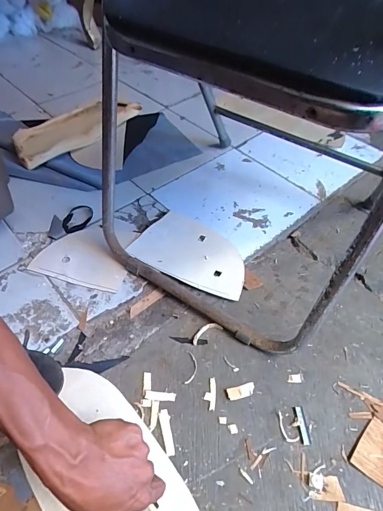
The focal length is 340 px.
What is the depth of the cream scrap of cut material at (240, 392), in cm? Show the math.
Edge pixels: (227, 395), (254, 388)
True size ≈ 4.5 cm
Apparent size = sqrt((254 - 227)^2 + (395 - 388)^2) = 28 px
Depth = focal length * true size / apparent size = 340 * 4.5 / 28 = 54.6 cm
